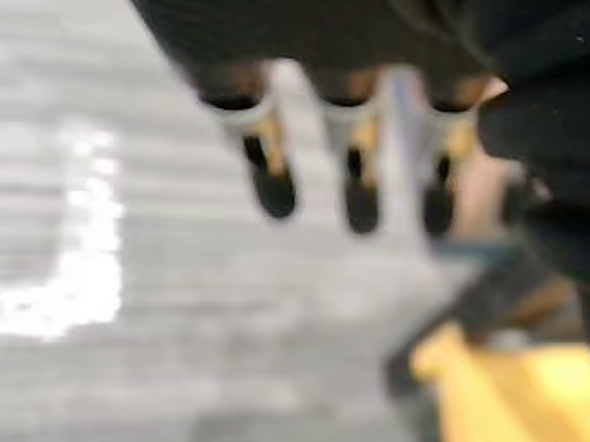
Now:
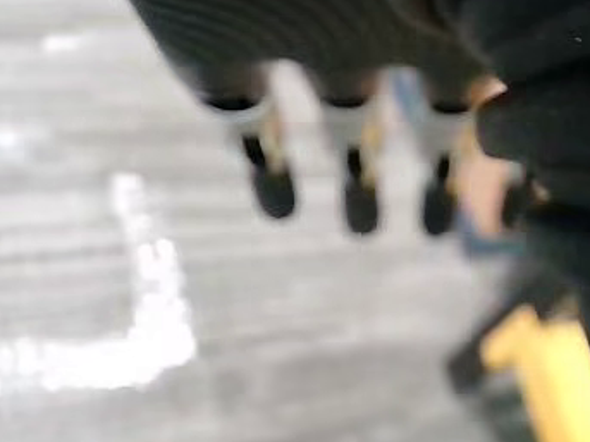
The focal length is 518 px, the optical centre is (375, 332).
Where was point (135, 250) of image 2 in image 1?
[70, 194]
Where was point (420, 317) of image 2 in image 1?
[368, 310]
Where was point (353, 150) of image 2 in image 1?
on the gripper
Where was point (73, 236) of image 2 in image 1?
[8, 170]
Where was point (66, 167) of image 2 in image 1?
[15, 96]
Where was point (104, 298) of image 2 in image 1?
[28, 240]
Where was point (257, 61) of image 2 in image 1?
on the gripper
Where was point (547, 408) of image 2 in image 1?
[459, 430]
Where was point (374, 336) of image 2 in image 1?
[314, 323]
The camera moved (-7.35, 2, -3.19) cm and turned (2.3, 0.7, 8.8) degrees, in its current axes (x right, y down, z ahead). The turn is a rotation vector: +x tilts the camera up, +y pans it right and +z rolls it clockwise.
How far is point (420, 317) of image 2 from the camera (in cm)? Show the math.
Same point in image 1: (368, 310)
Lens distortion: small
With the camera's turn undone = (368, 310) rotated by (-2.3, -0.7, -8.8) degrees = (360, 333)
Parallax in x = 360 − 420 = -60 px
Pixels from centre = 360 − 375 = -15 px
Depth = (focal length × move right − pixels from centre × move ahead) ÷ parallax = (518 × (-7.35) − (-15) × (-3.19)) ÷ (-60) = (-3807.3 − 47.85) ÷ (-60) = -3855.15 ÷ (-60) = 64.3 cm
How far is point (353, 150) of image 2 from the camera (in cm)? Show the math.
Same point in image 1: it moves with the camera, so can't triangulate
Depth ≈ 18.1 cm
